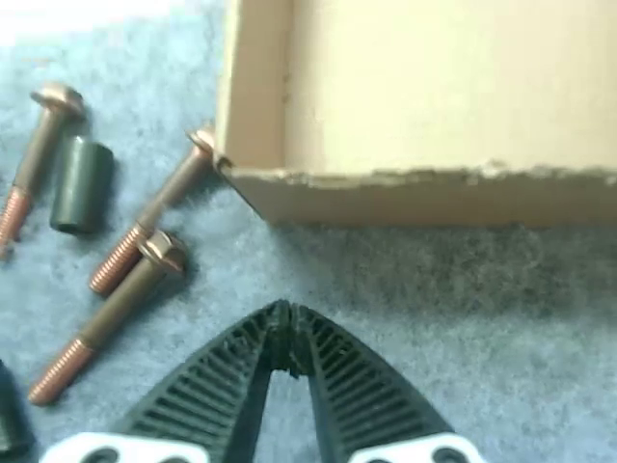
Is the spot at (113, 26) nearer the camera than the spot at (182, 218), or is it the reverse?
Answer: the spot at (182, 218)
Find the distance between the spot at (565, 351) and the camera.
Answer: 13.8 centimetres
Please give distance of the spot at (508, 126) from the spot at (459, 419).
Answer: 10.2 centimetres
